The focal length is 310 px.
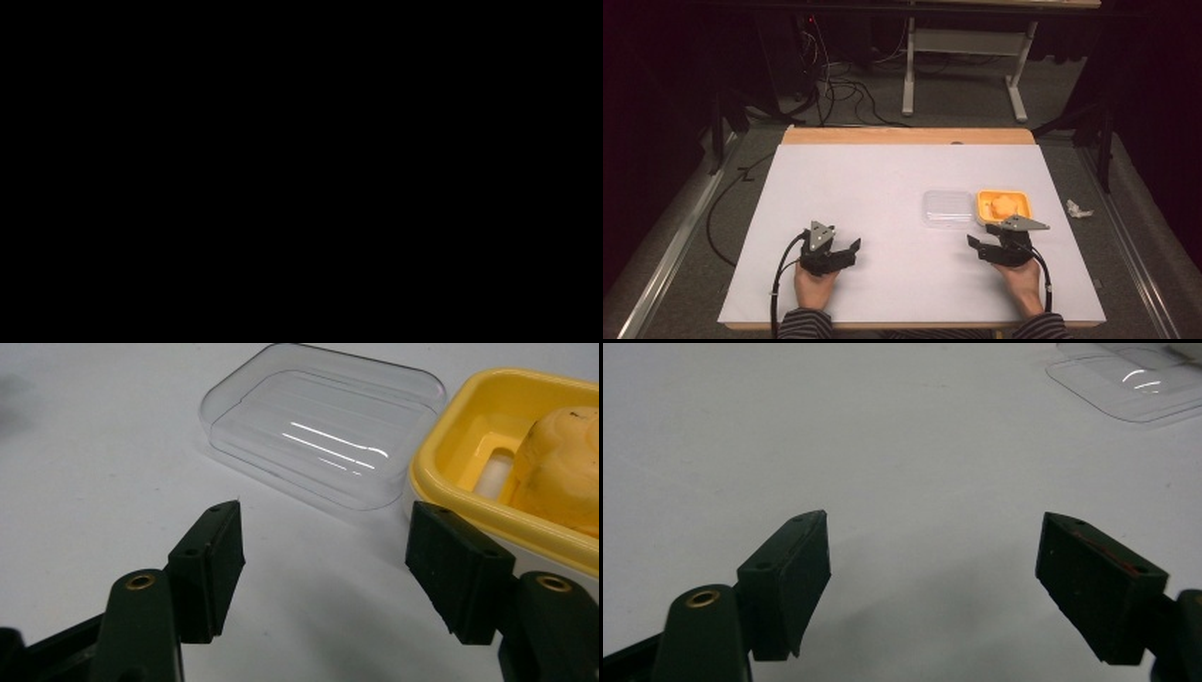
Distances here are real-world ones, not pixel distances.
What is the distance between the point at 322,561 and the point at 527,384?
0.412 ft

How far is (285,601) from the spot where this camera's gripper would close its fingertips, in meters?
0.04

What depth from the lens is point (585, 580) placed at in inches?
3.76

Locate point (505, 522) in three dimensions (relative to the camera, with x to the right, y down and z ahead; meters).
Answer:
(0.068, 0.003, 0.100)

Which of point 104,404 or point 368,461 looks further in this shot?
point 104,404

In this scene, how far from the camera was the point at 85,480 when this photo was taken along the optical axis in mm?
189

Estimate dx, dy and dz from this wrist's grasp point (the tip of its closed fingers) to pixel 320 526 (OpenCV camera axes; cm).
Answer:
(0.1, 0.0, 3.7)

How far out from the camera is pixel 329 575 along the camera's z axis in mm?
134

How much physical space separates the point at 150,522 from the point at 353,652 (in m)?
0.12

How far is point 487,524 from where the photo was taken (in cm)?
10.4

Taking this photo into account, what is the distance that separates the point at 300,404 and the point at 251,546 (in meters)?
0.11

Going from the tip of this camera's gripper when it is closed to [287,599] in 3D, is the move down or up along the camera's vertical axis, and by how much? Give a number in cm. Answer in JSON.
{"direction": "down", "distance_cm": 3.0}

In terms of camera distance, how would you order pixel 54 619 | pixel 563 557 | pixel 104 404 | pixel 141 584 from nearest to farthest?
pixel 141 584 → pixel 563 557 → pixel 54 619 → pixel 104 404

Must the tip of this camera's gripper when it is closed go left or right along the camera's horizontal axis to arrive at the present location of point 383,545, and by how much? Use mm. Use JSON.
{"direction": "right", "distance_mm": 29}

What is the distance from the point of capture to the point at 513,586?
0.07 metres

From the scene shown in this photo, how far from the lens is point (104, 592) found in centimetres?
14.2

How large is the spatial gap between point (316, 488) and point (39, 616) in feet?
0.47

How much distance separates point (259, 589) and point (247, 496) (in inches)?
2.12

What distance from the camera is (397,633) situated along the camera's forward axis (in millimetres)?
117

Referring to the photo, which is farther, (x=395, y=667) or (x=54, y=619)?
(x=54, y=619)

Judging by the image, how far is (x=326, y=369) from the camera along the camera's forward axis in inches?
8.97

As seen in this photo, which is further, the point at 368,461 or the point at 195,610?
the point at 368,461

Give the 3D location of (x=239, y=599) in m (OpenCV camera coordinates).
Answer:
(-0.026, 0.038, 0.132)

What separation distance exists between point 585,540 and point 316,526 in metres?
0.10

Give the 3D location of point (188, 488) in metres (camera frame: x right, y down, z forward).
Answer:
(-0.063, -0.013, 0.174)

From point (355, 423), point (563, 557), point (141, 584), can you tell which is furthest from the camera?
point (355, 423)

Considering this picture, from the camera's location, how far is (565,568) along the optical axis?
9.6 centimetres
